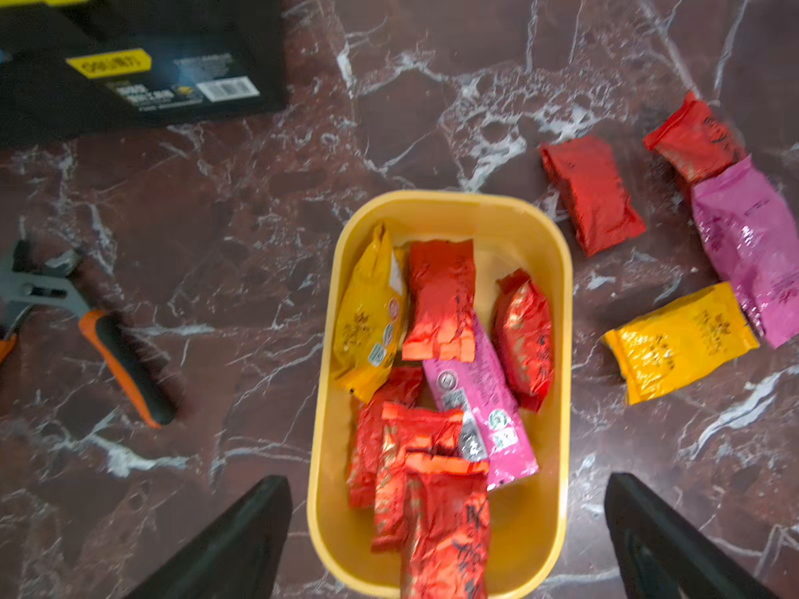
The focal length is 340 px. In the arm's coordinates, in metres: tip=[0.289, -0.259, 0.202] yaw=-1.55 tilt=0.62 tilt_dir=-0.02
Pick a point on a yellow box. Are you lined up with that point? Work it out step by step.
Yellow box: pixel (544, 518)
Going straight down, the gripper lands at: (441, 410)
Error right in the image: about 0.070 m
Error up in the image: about -0.067 m
Image right, in the arm's axes = (cos(yaw), sin(yaw)) = (cos(-1.55), sin(-1.55)) = (0.021, -1.000)
Image up, in the arm's axes = (-sin(yaw), cos(yaw)) = (1.000, 0.021)
Move = error right * image right + error up * image up = 0.070 * (0.021, -1.000) + (-0.067) * (1.000, 0.021) = (-0.066, -0.071) m
Goal = tip + move = (0.289, -0.259) + (-0.066, -0.071) = (0.223, -0.330) m
Distance to move = sqrt((-0.066)^2 + (-0.071)^2) = 0.097 m
Lined up (within 0.02 m)? 0.097 >= 0.02, so no
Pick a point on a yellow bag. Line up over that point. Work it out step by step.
Yellow bag: pixel (679, 340)
Going straight down, the gripper lands at: (441, 410)
Error right in the image: about 0.181 m
Error up in the image: about 0.044 m
Image right, in the arm's axes = (cos(yaw), sin(yaw)) = (cos(-1.55), sin(-1.55)) = (0.021, -1.000)
Image up, in the arm's axes = (-sin(yaw), cos(yaw)) = (1.000, 0.021)
Move = error right * image right + error up * image up = 0.181 * (0.021, -1.000) + 0.044 * (1.000, 0.021) = (0.048, -0.180) m
Goal = tip + move = (0.289, -0.259) + (0.048, -0.180) = (0.337, -0.439) m
Distance to move = sqrt(0.048^2 + (-0.180)^2) = 0.186 m
Already lined up (within 0.02 m)? 0.186 >= 0.02, so no
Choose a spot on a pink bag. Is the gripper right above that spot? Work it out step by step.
Pink bag: pixel (751, 248)
Going straight down, the gripper lands at: (441, 410)
Error right in the image: about 0.241 m
Error up in the image: about 0.110 m
Image right, in the arm's axes = (cos(yaw), sin(yaw)) = (cos(-1.55), sin(-1.55)) = (0.021, -1.000)
Image up, in the arm's axes = (-sin(yaw), cos(yaw)) = (1.000, 0.021)
Move = error right * image right + error up * image up = 0.241 * (0.021, -1.000) + 0.110 * (1.000, 0.021) = (0.115, -0.239) m
Goal = tip + move = (0.289, -0.259) + (0.115, -0.239) = (0.404, -0.498) m
Distance to move = sqrt(0.115^2 + (-0.239)^2) = 0.265 m
Lined up (within 0.02 m)? 0.265 >= 0.02, so no
